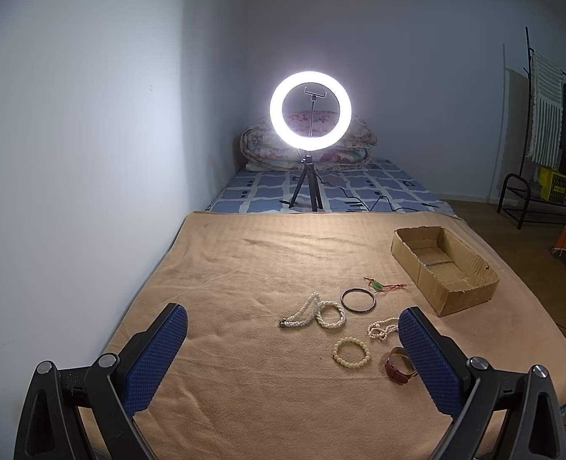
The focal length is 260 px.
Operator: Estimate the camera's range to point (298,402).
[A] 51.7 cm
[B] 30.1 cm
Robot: B
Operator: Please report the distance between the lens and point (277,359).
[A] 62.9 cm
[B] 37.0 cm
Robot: B
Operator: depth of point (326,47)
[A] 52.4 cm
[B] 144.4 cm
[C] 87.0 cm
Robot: B
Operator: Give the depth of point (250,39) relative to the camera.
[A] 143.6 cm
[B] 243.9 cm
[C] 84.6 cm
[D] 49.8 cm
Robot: A
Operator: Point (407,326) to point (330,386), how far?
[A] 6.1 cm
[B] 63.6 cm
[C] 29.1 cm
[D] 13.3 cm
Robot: C
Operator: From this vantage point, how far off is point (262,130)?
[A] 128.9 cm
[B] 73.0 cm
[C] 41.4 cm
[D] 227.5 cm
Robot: A
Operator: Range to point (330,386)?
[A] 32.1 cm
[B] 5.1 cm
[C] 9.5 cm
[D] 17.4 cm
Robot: A
